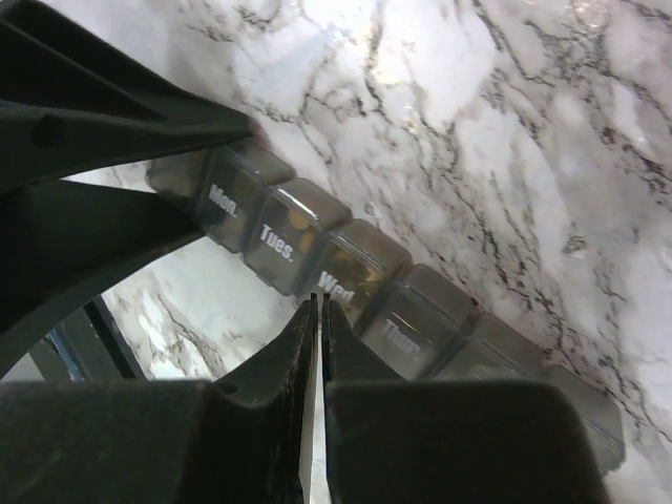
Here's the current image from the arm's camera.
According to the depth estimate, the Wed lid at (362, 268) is 14.2cm from the camera.
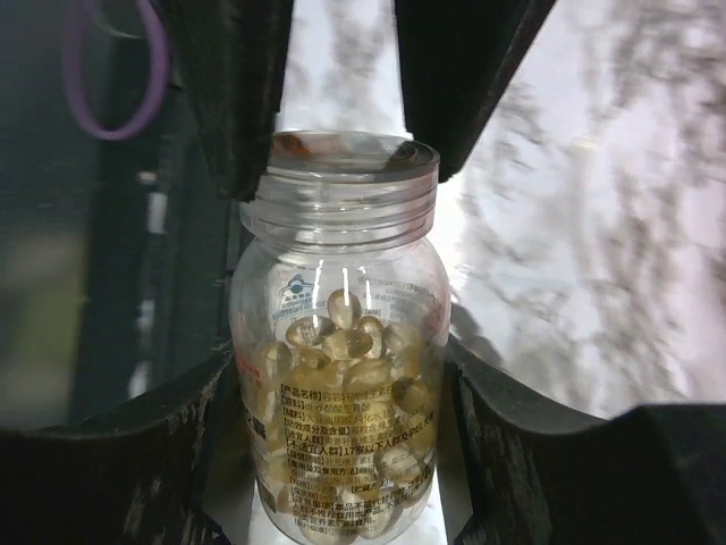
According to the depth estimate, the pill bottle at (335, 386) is 8.5cm from the camera.
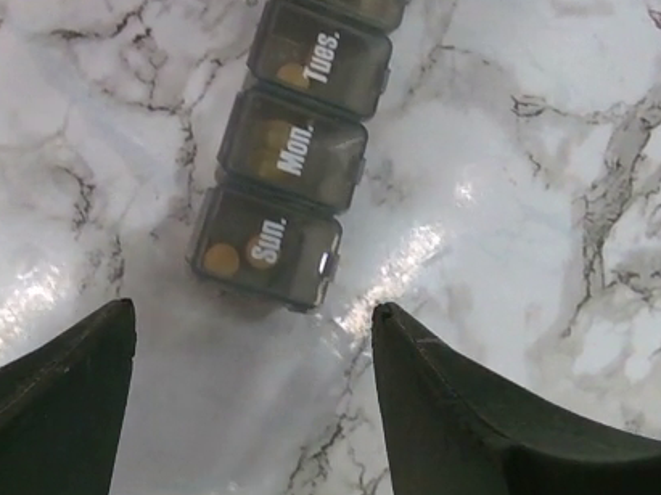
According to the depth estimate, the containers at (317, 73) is 18.0cm from the camera.
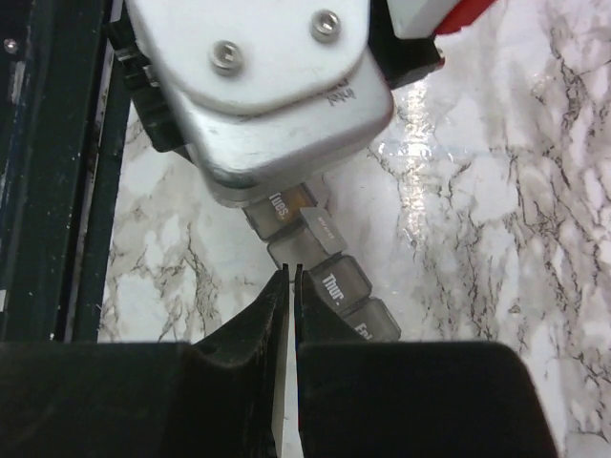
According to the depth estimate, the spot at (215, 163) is 6.7cm from the camera.
